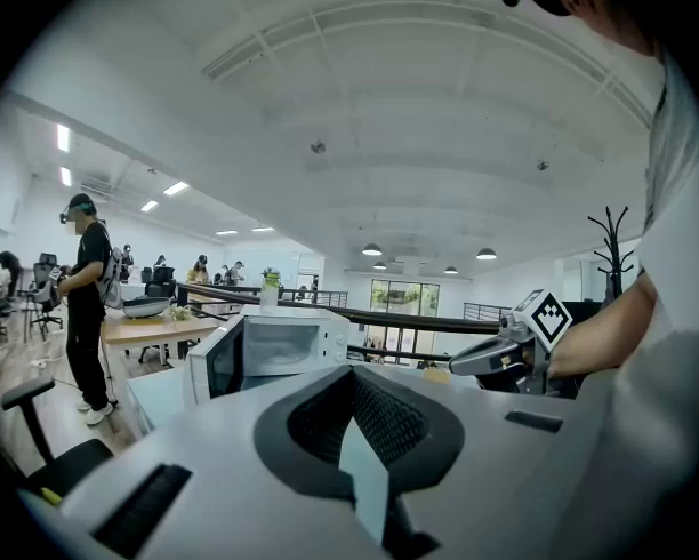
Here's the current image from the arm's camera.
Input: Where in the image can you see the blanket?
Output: blanket not found
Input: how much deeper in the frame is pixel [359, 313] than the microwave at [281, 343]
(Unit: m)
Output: 0.35m
